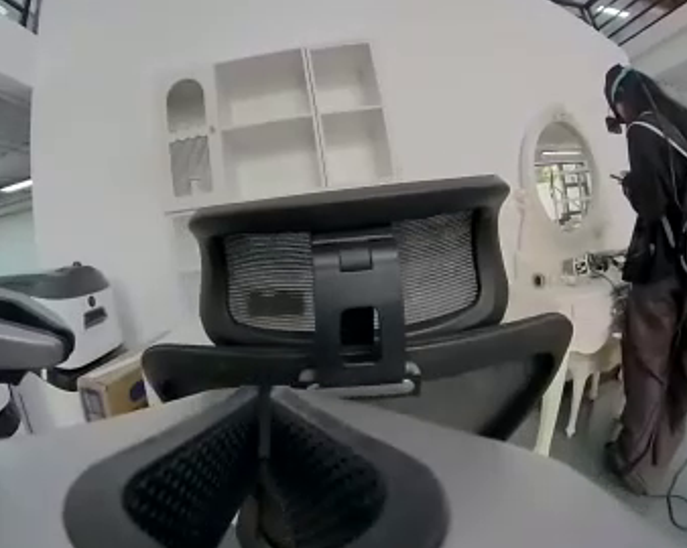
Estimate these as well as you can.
Of point <175, 297> and the chair at <360, 281>, is the latter farther from the camera? Answer yes or no.
No.
How far back from the lens is point <253, 165>? (in m)
1.37 meters.
Report the depth value at point <3, 175>. (in m)
2.46 meters.
